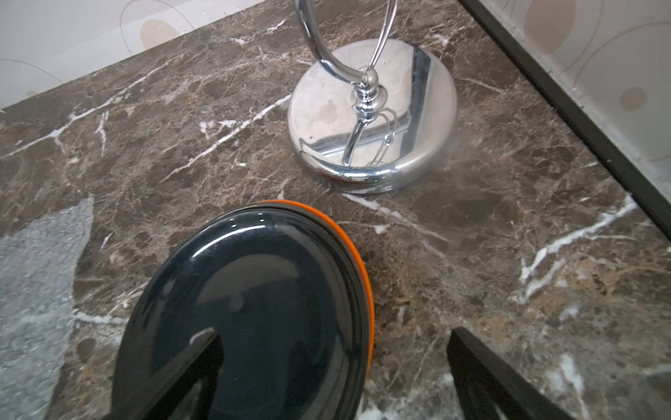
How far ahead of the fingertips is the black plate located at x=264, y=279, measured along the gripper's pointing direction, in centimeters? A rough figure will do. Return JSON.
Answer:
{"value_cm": 6}
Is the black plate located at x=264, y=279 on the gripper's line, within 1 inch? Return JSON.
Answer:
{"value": false}
